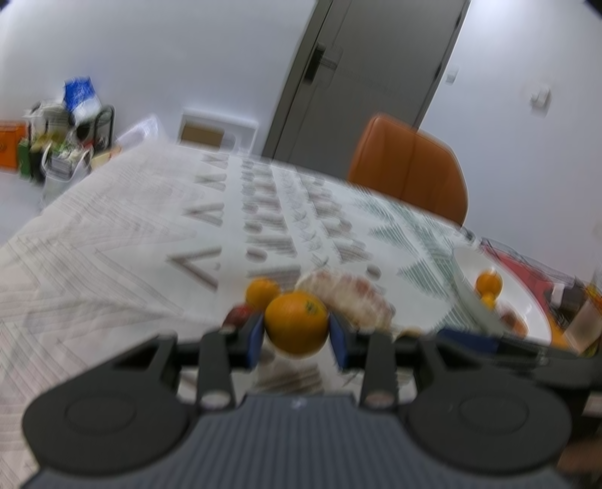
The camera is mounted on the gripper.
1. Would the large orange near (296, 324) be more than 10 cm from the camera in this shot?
yes
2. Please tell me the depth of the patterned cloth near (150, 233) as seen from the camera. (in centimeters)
About 22.3 cm.
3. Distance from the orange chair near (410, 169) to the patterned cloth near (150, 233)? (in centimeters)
79.0 cm
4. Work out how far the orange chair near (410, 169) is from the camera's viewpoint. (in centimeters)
Approximately 80.1 cm.
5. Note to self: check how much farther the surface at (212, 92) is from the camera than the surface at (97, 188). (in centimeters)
Roughly 111.6 cm farther from the camera.
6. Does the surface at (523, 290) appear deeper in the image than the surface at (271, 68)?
no
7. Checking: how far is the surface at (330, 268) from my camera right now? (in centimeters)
The surface at (330, 268) sits about 26.6 cm away.
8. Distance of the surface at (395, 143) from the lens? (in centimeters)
That's 73.3 cm.
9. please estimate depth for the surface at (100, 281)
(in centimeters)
Around 16.5 cm.
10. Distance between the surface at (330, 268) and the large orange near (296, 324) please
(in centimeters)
approx 13.8 cm
